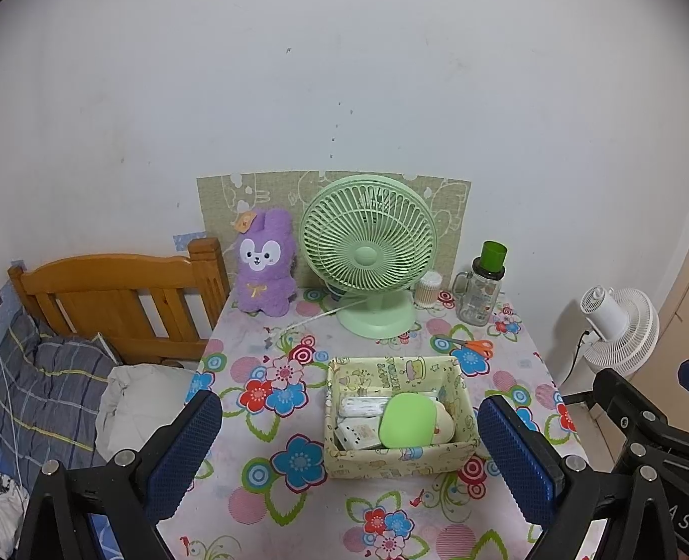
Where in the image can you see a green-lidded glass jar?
(485,285)

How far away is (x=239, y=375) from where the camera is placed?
524mm

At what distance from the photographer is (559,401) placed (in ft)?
1.507

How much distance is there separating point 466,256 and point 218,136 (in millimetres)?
630

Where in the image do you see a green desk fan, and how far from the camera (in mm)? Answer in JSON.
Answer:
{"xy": [369, 260], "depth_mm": 466}

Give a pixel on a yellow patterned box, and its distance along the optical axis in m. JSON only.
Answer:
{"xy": [397, 456], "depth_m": 0.313}

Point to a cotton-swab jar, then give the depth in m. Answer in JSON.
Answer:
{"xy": [428, 289], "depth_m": 0.668}

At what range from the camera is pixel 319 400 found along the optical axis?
1.594ft

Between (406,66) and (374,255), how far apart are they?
383 millimetres

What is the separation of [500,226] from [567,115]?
0.338m

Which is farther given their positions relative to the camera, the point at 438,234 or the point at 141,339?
the point at 141,339

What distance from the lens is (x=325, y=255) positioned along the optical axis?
48.4cm

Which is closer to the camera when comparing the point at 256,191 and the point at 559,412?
the point at 559,412

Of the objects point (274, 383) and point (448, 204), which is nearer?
point (274, 383)

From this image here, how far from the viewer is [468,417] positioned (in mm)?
357

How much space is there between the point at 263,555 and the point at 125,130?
32.89 inches

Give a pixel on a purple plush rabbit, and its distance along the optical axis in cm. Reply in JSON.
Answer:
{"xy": [264, 265], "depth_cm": 61.5}

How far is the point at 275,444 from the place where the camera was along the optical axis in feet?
1.354

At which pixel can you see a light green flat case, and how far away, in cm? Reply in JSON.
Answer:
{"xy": [407, 421], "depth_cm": 37.8}

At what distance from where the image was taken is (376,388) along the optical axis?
466 mm

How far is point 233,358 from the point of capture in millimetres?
557

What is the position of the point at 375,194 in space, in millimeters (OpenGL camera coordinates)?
(43, 120, -421)

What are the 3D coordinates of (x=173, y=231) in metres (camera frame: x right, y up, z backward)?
(-0.416, 0.125, -0.663)
